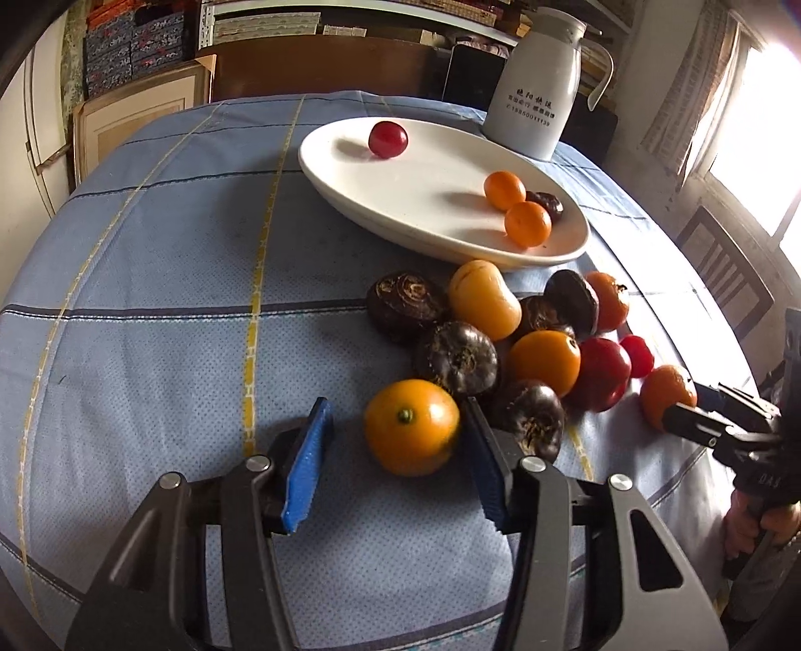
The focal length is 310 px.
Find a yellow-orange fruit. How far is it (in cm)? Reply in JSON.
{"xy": [411, 426], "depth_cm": 9.6}
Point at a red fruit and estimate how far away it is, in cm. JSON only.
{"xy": [388, 140], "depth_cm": 25.2}
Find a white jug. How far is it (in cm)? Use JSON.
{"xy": [538, 95], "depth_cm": 34.9}
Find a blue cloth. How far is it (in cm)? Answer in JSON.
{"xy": [150, 281], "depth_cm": 14.8}
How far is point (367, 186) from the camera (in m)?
0.235
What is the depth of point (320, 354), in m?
0.144
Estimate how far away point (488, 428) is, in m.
0.094
